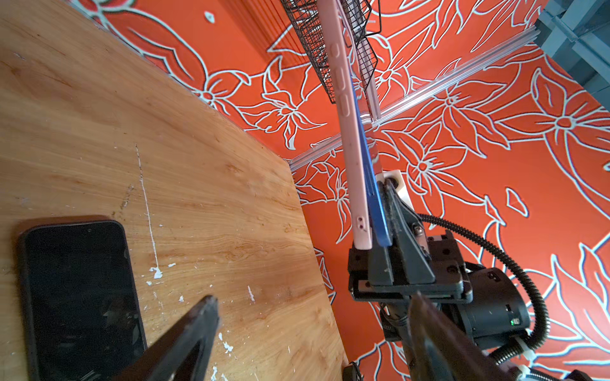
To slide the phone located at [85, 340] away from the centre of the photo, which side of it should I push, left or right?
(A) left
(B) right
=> B
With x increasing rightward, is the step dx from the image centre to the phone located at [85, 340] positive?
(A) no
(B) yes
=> A
